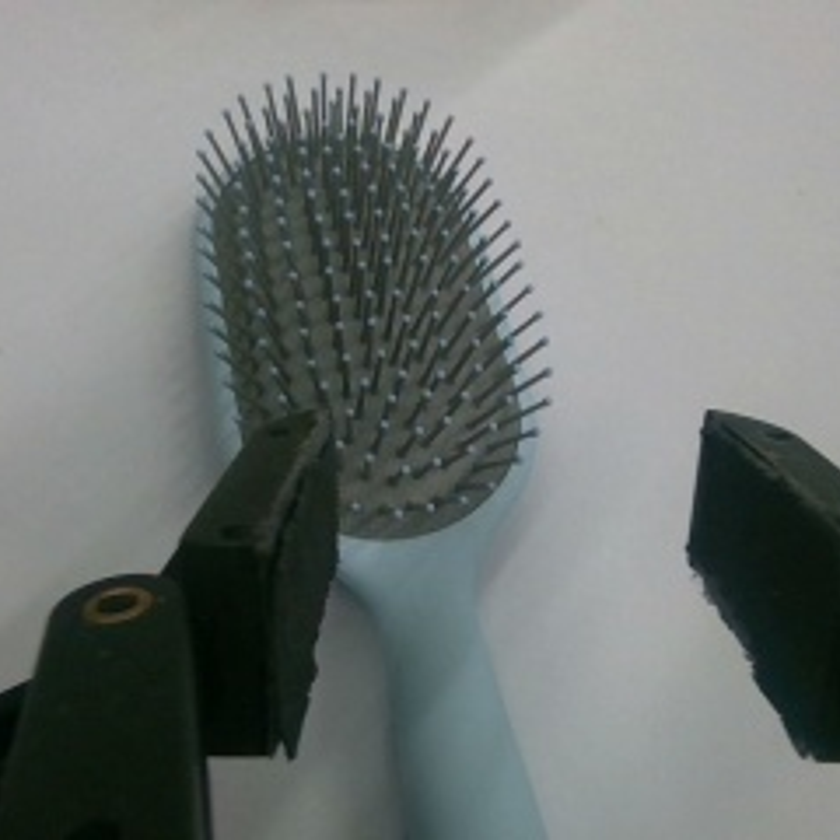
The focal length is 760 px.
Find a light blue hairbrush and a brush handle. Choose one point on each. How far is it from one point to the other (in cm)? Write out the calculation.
Light blue hairbrush: at (355, 264), depth ≈ 17.9 cm
Brush handle: at (463, 778), depth ≈ 15.9 cm
Gap in the image plane ≈ 11.5 cm
Depth gap = 17.9 - 15.9 = 2.0 cm
Straight-line distance = sqrt(gap in the image plane^2 + depth gap^2) = sqrt(11.5^2 + 2.0^2) = 11.7 cm
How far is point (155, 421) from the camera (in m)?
0.179
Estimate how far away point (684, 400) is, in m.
0.207
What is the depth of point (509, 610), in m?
0.176
